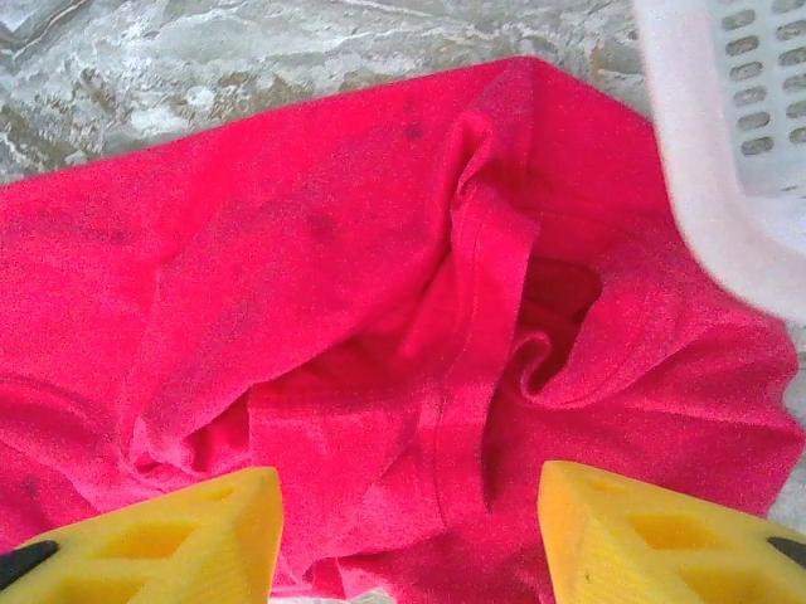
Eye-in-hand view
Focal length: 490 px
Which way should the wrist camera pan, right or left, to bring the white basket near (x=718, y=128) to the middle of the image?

right

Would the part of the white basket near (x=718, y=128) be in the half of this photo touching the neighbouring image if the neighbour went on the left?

no

